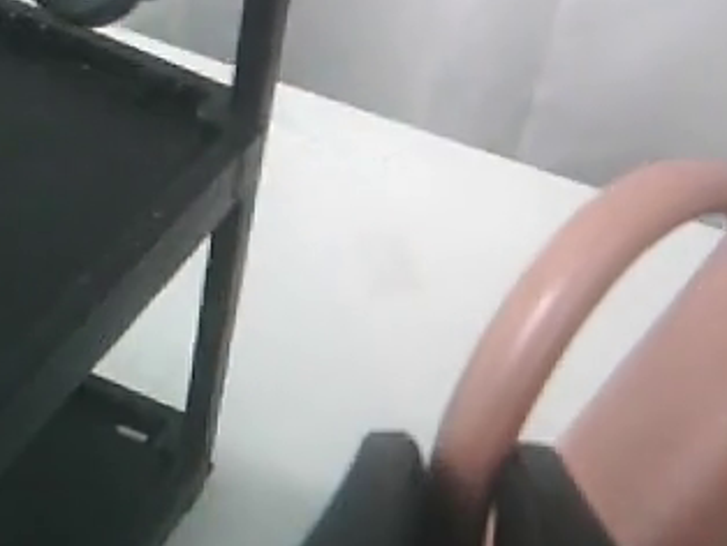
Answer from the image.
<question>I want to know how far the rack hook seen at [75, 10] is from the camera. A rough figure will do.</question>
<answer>Approx. 21 cm.</answer>
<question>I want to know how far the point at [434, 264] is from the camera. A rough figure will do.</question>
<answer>Approx. 59 cm.</answer>
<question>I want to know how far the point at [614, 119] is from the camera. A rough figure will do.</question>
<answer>Approx. 73 cm.</answer>
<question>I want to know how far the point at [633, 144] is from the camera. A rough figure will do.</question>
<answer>Approx. 73 cm.</answer>
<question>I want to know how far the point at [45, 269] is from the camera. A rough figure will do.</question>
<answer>Approx. 29 cm.</answer>
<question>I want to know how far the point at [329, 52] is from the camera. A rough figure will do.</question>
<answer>Approx. 77 cm.</answer>
